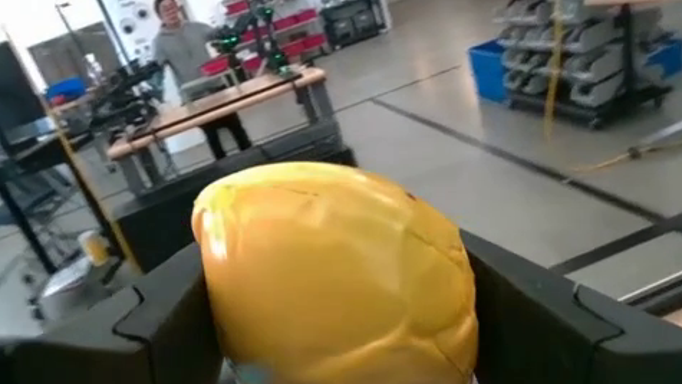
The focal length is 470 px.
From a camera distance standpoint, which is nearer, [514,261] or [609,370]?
[609,370]

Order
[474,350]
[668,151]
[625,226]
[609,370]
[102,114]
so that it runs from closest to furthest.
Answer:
1. [609,370]
2. [474,350]
3. [625,226]
4. [668,151]
5. [102,114]

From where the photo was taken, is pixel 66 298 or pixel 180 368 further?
pixel 66 298

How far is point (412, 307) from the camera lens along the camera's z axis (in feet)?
0.230

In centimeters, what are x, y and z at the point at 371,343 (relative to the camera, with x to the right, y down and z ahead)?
(0.4, 2.2, 6.9)

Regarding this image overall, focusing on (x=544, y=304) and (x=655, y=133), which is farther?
(x=655, y=133)

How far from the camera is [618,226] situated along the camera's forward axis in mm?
2009

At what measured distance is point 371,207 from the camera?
7.4 centimetres

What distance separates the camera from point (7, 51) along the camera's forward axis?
7.095 ft

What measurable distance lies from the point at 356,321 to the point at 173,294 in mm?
28

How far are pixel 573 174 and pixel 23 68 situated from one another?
2861mm

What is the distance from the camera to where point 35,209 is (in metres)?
3.122

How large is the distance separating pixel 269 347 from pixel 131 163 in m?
2.697

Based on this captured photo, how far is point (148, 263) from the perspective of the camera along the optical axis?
86.37 inches

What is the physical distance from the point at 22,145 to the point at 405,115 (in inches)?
112.24

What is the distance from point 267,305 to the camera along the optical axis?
0.071m

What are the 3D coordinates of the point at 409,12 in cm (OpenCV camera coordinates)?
(84.5, -223.3, 577.2)

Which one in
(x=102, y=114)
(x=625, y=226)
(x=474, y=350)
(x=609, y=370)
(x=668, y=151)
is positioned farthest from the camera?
(x=102, y=114)

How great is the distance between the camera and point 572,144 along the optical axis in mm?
2724

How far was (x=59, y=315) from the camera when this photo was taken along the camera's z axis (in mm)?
2662

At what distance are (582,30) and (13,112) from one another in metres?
3.053

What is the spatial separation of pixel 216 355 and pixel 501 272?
54mm

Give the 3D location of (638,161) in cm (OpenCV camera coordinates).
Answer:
(144.3, -15.0, 238.8)
